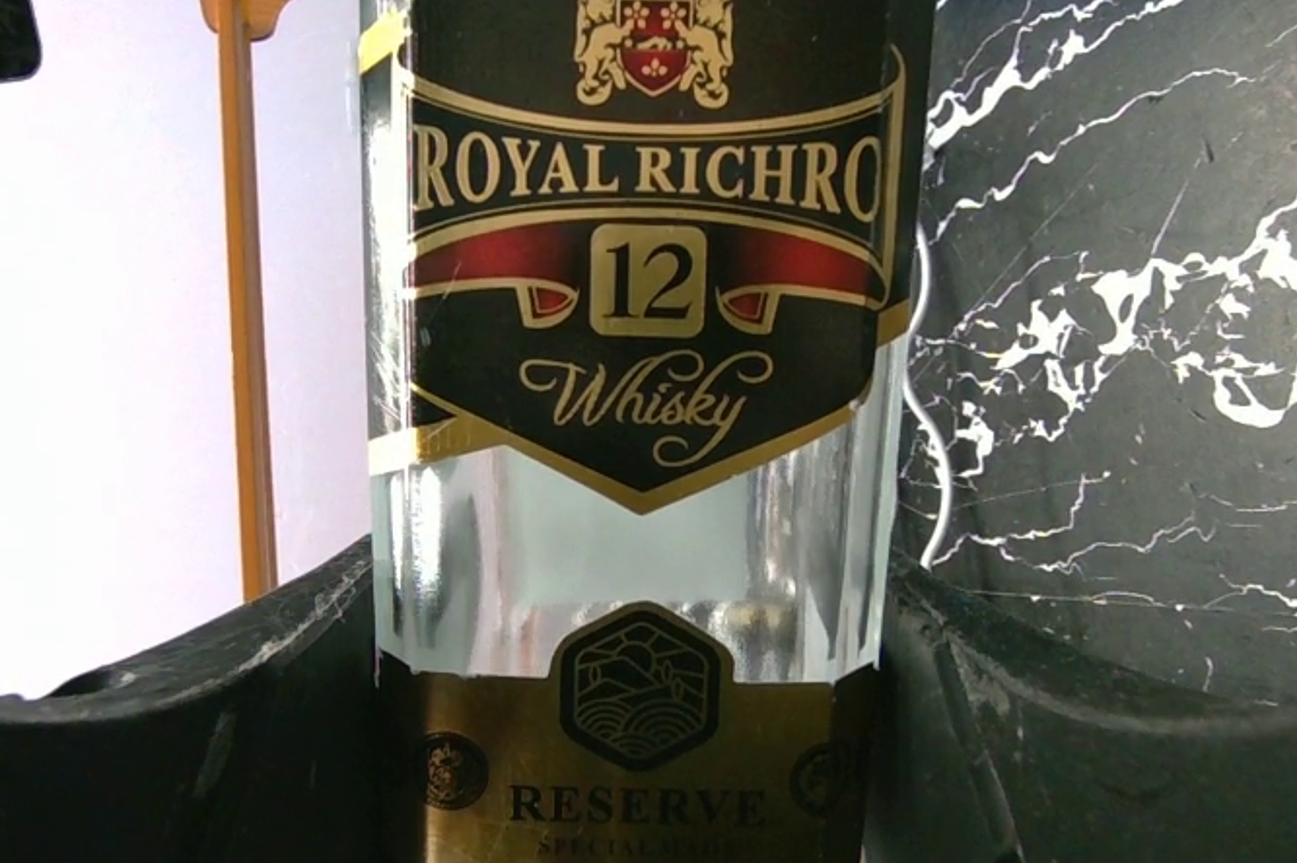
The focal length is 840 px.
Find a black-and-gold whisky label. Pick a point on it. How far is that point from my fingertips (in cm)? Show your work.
Where the fingertips would meet: pixel (632, 530), depth ≈ 14.9 cm
Black-and-gold whisky label: pixel (646, 121), depth ≈ 8.6 cm
Ahead = object depth - fingertip depth = 8.6 - 14.9 = -6.3 cm
Right of the fingertips ≈ 0.2 cm
Down from the fingertips ≈ -4.9 cm
Straight-line distance = √(ahead² + right² + down²) = √((-6.3)² + 0.2² + (-4.9)²) = 8.0 cm
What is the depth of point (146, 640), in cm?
60.9
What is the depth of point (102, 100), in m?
0.633
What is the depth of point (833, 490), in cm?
9.1
